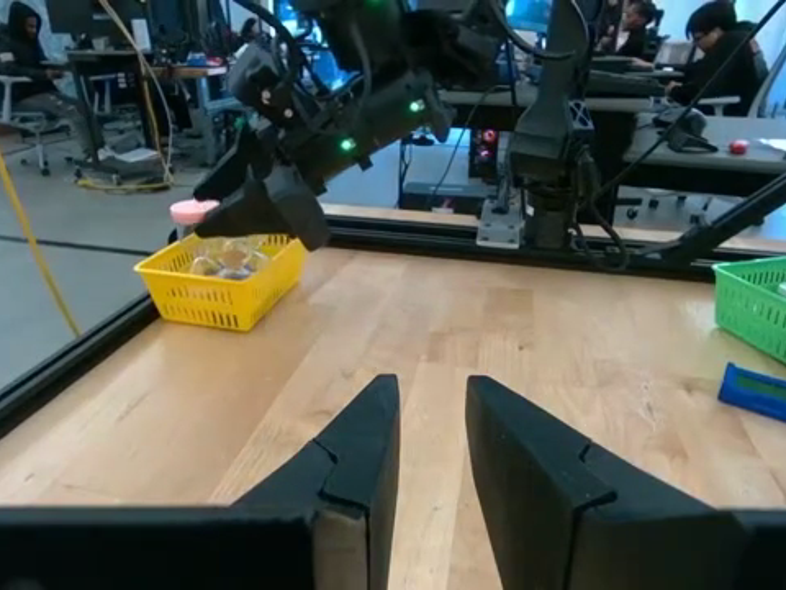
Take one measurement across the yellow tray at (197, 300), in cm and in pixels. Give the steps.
Actual size: about 14.6 cm
Edges: (144, 282), (297, 282)
Size in pixels = 297 - 144 = 153 px
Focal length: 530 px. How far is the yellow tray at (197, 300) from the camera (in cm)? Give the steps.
Depth = focal length * actual size / size in pixels = 530 * 14.6 / 153 = 50.6 cm
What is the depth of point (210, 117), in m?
4.18
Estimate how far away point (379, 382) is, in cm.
10.2
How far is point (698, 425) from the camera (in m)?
0.37
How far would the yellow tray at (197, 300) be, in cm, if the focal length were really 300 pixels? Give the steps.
Depth = focal length * actual size / size in pixels = 300 * 14.6 / 153 = 28.6 cm
